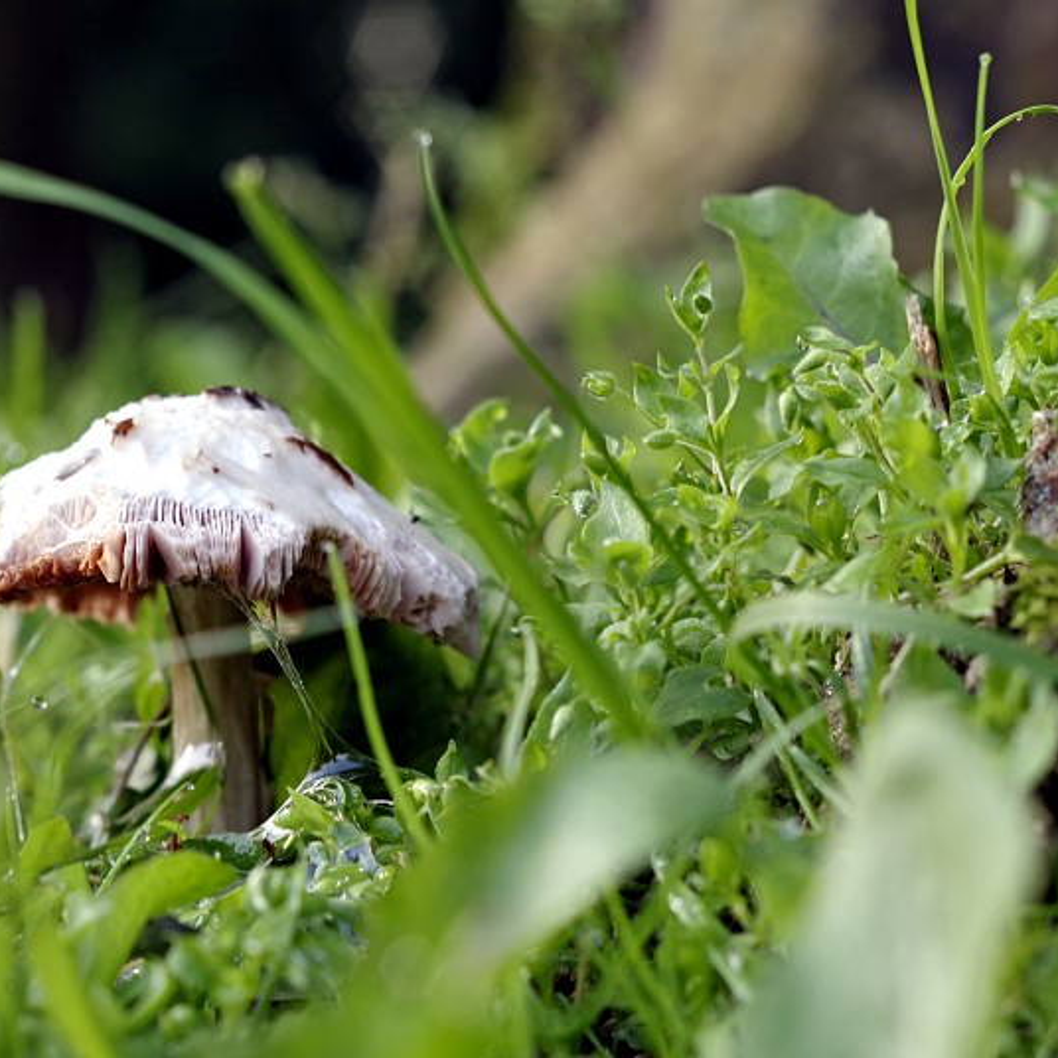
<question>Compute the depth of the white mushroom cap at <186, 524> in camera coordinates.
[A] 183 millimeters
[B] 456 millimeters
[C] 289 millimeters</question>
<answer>C</answer>
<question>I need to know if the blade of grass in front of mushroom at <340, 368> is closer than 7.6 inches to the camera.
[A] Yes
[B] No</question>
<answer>B</answer>
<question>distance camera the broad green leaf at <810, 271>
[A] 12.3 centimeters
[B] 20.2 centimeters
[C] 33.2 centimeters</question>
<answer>C</answer>
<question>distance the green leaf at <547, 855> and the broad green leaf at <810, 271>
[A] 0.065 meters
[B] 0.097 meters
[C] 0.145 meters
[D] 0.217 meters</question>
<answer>C</answer>
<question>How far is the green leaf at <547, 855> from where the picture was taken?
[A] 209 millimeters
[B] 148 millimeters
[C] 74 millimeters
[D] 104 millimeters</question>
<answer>A</answer>
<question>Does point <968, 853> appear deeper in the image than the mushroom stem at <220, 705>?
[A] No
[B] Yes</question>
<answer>A</answer>
